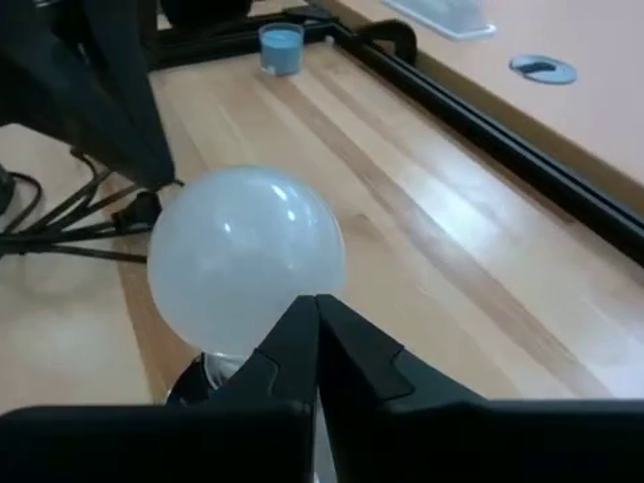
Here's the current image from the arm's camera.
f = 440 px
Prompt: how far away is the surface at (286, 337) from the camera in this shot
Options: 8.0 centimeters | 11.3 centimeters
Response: 8.0 centimeters

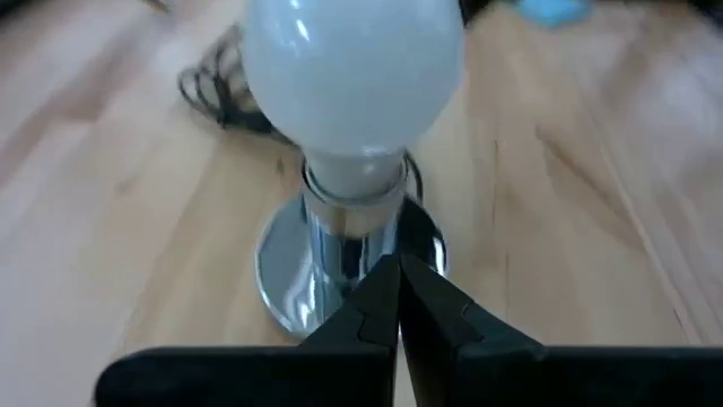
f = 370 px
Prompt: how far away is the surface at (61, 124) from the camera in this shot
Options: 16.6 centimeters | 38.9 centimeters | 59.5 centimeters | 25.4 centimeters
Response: 25.4 centimeters

